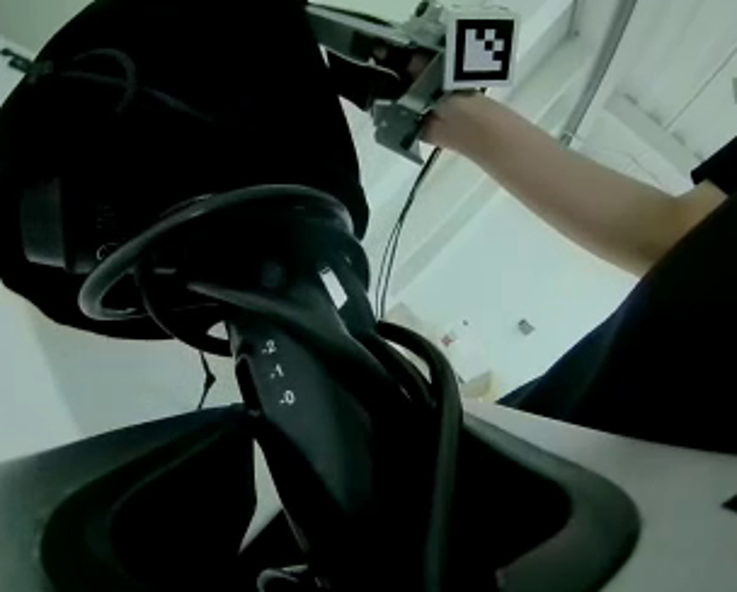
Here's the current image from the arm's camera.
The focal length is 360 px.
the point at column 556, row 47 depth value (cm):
178.6
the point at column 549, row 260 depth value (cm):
313.4
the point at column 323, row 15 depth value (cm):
24.4
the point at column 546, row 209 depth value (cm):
32.9
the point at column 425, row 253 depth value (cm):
277.6
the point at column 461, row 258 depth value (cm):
319.9
